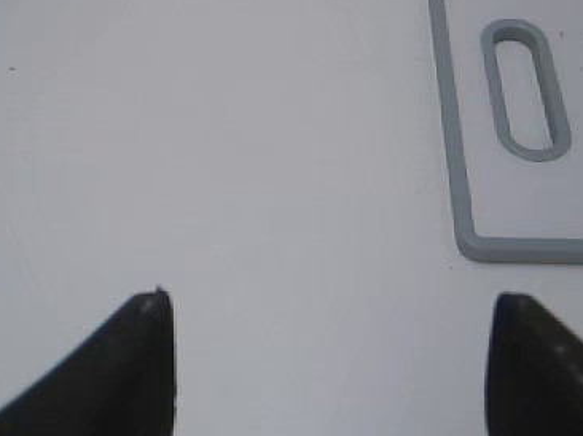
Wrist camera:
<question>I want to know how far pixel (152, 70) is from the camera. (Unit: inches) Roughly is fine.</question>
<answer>18 in.</answer>
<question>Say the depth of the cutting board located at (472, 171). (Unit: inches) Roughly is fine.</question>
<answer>16 in.</answer>
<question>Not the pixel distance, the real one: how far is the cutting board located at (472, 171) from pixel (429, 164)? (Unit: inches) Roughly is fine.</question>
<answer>1 in.</answer>
